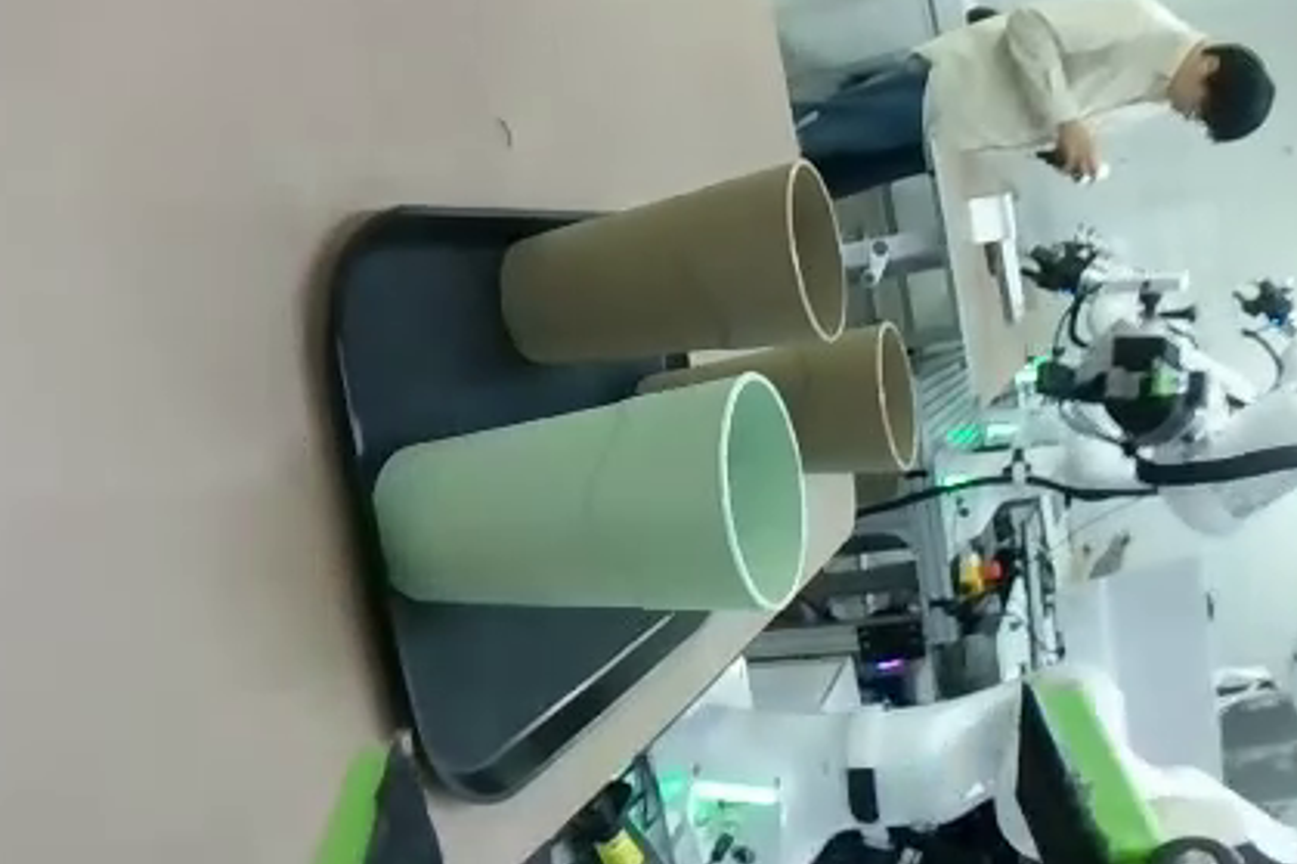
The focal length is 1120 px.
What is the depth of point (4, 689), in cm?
25.5
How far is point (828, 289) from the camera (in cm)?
55.0
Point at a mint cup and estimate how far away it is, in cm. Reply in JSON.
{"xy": [657, 497], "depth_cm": 37.3}
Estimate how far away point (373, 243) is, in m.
0.450
